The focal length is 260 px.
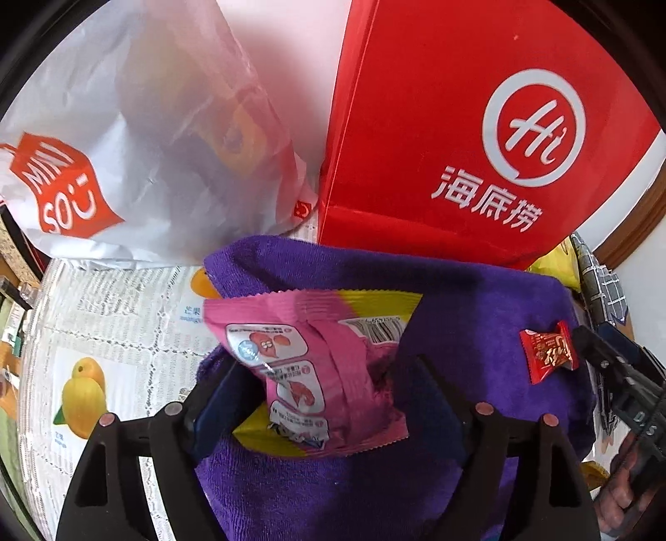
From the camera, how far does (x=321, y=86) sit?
0.562 ft

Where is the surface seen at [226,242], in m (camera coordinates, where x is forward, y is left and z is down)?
(0.154, 0.066, -0.030)

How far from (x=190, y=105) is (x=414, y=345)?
0.647 feet

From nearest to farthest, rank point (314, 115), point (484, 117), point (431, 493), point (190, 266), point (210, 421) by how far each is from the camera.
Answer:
1. point (210, 421)
2. point (484, 117)
3. point (431, 493)
4. point (190, 266)
5. point (314, 115)

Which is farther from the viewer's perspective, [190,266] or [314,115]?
[314,115]

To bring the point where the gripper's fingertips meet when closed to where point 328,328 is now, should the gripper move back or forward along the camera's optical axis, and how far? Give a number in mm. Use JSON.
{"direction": "back", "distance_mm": 28}

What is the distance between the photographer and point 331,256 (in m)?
0.16

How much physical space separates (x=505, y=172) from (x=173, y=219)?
0.653 feet

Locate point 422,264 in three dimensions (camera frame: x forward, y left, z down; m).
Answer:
(0.174, -0.067, -0.018)

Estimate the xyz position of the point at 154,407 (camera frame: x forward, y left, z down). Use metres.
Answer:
(0.125, 0.113, 0.076)

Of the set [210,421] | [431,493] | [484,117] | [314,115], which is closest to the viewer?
[210,421]

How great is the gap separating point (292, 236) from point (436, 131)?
0.14 meters

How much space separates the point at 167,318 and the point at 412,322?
0.588ft

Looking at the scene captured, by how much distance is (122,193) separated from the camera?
0.09 metres

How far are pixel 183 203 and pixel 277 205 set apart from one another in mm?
76

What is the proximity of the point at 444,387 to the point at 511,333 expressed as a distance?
0.17 m

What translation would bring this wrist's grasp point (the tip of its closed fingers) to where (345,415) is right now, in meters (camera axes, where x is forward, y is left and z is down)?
(-0.035, -0.007, 0.016)

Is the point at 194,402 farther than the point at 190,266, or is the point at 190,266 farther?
the point at 190,266

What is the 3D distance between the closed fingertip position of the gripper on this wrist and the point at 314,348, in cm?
3.7

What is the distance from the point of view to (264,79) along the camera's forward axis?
16.0cm

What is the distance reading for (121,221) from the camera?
102mm

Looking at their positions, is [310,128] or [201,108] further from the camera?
[310,128]

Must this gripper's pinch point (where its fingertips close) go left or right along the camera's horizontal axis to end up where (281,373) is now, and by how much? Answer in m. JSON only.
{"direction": "left", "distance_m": 0.017}

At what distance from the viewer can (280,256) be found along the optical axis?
153 mm

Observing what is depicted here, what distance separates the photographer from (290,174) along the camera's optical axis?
184mm

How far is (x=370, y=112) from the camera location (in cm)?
10.4

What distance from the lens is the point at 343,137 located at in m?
0.12
